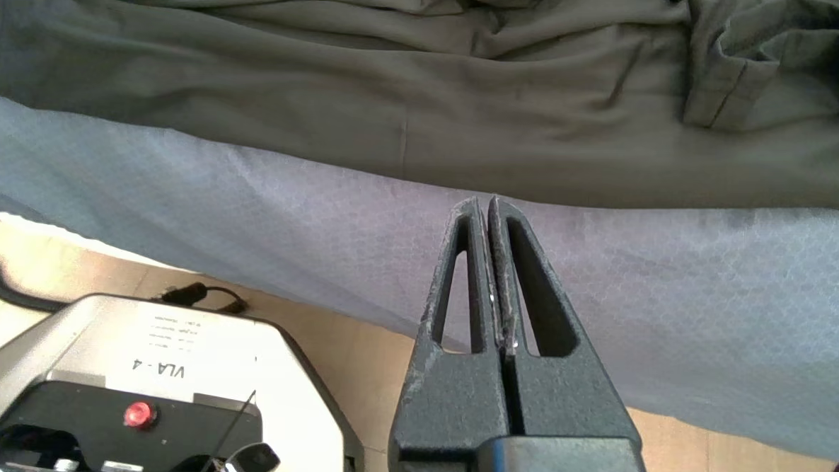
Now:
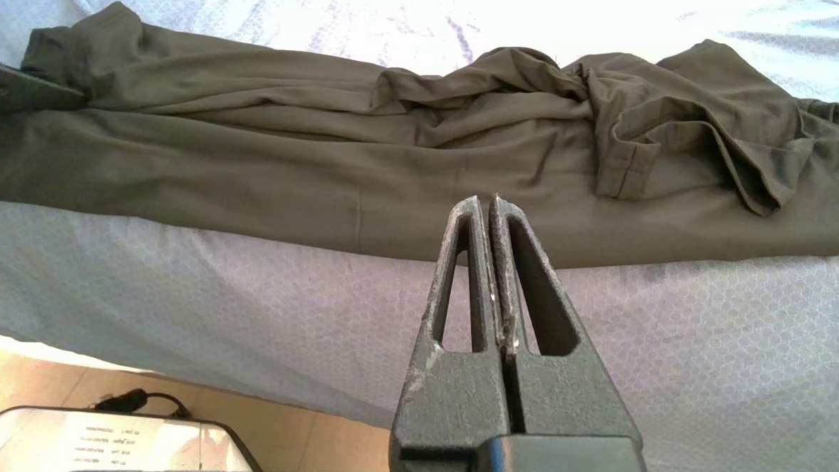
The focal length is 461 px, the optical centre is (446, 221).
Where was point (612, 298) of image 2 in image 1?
[686, 244]
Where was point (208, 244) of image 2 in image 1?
[245, 160]
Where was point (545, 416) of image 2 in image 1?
on the gripper
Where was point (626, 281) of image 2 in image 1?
[705, 225]
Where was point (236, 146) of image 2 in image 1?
[270, 50]
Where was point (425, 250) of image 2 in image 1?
[475, 180]
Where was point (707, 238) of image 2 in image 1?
[816, 182]
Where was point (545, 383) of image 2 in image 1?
on the gripper
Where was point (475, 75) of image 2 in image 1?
out of view
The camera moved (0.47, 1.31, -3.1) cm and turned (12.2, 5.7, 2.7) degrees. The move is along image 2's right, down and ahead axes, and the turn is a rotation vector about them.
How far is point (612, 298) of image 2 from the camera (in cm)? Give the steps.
In image 1: (686, 244)
Lens distortion: small
With the camera's turn undone = (686, 244) rotated by (-12.2, -5.7, -2.7) degrees = (640, 331)
Disparity in y = 331 − 298 = 33 px
Pixels from centre = 331 − 221 = 110 px
Depth = (focal length × move down − pixels from centre × move ahead) ÷ disparity = (461 × 1.31 − 110 × (-3.1)) ÷ 33 = (603.91 − (-341)) ÷ 33 = 944.91 ÷ 33 = 28.6 cm
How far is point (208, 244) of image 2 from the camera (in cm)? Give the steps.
In image 1: (245, 160)
Lens distortion: small
With the camera's turn undone = (245, 160) rotated by (-12.2, -5.7, -2.7) degrees = (188, 269)
Disparity in y = 269 − 244 = 25 px
Pixels from centre = 269 − 221 = 48 px
Depth = (focal length × move down − pixels from centre × move ahead) ÷ disparity = (461 × 1.31 − 48 × (-3.1)) ÷ 25 = (603.91 − (-148.8)) ÷ 25 = 752.71 ÷ 25 = 30.1 cm
